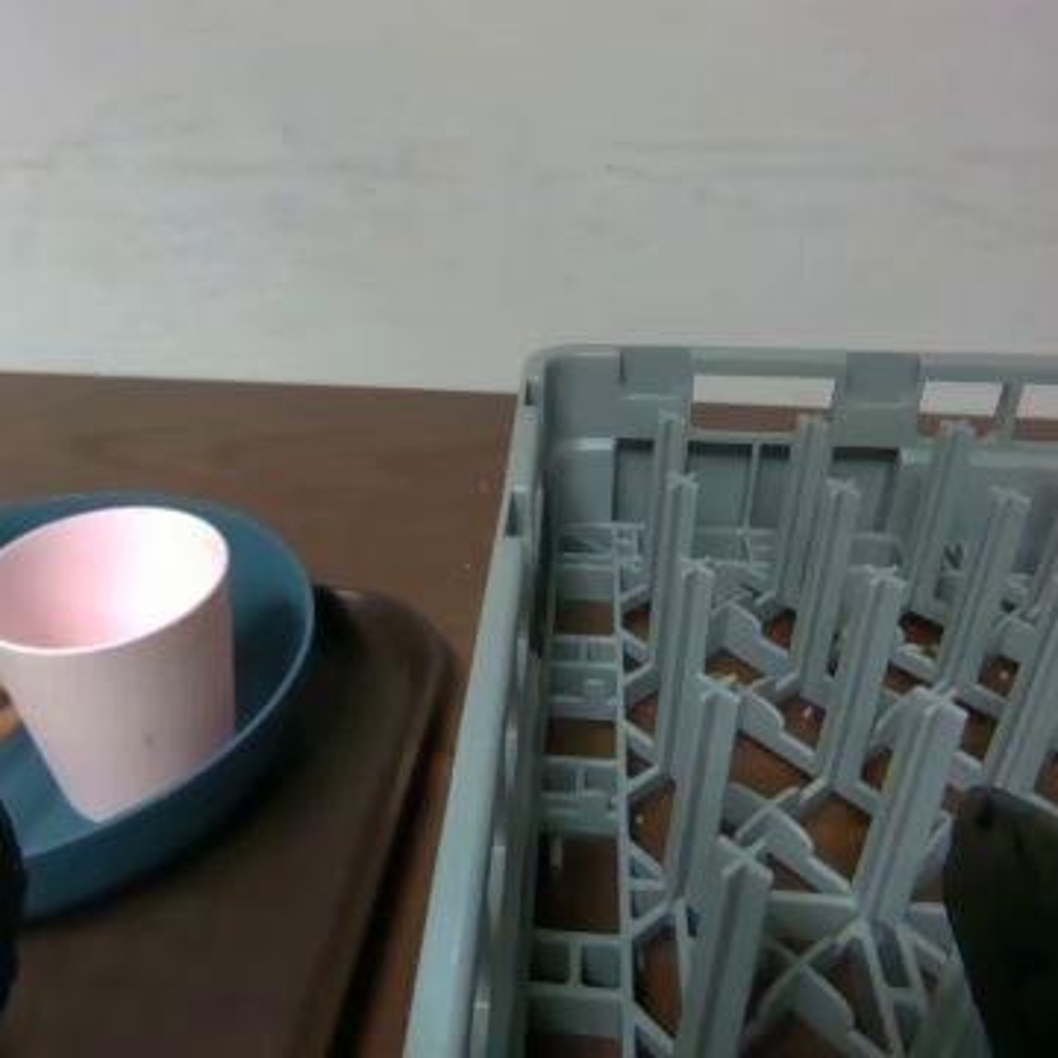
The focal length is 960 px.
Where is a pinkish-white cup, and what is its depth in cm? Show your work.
Position in the image: (101, 592)
Endpoints: (65, 521), (195, 768)
Span in pixels = sqrt((195 - 65)**2 + (768 - 521)**2) = 279 px
Real span ~ 8.9 cm
Depth = focal length * real span / span in pixels = 960 * 8.9 / 279 = 30.6 cm
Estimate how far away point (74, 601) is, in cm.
30.7
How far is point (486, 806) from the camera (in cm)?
18.5
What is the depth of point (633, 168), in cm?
52.0
